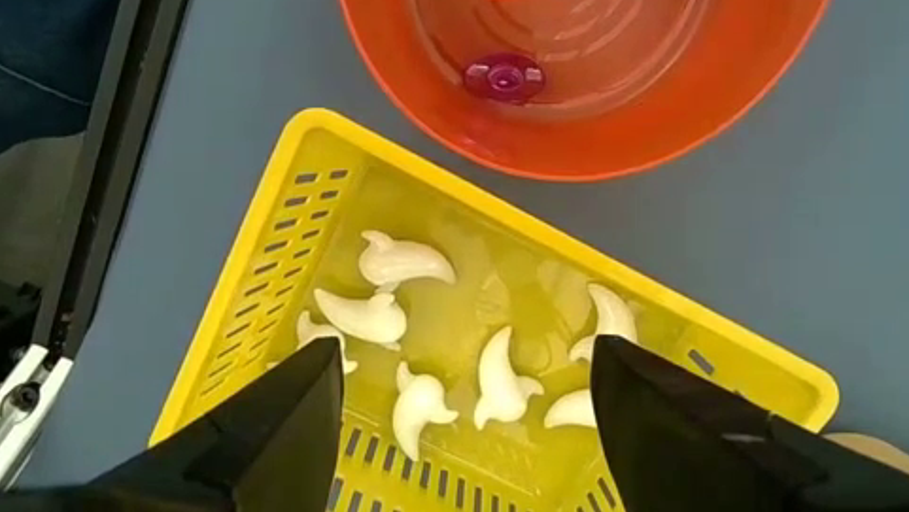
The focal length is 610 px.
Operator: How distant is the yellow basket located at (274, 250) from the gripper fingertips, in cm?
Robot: 8.0
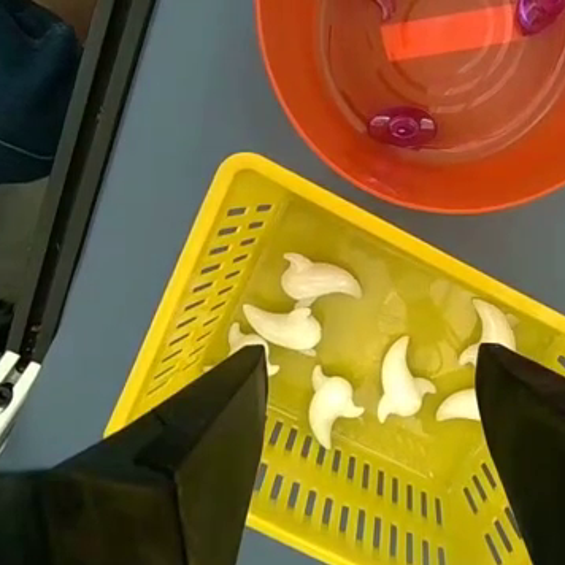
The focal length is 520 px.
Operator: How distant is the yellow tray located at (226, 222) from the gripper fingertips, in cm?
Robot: 7.5
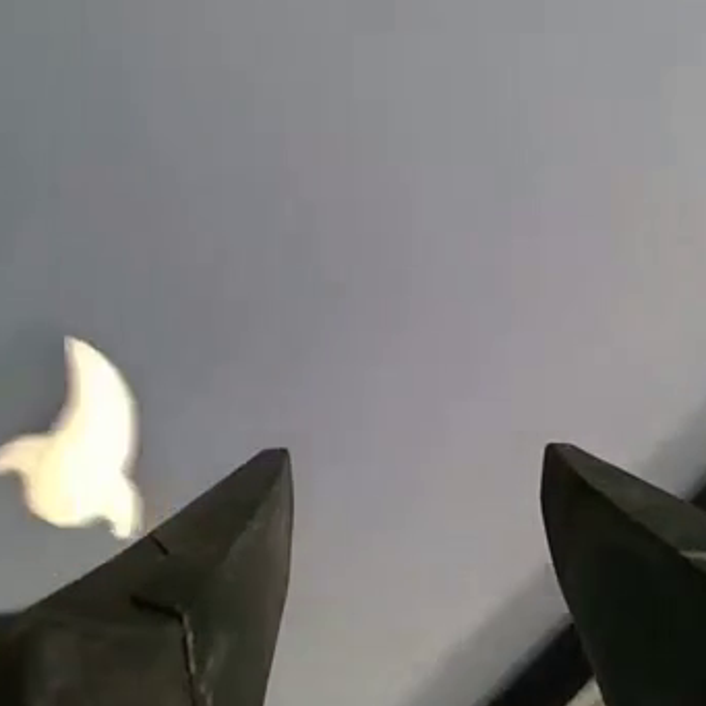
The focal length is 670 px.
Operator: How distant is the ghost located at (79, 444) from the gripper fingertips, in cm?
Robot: 6.2
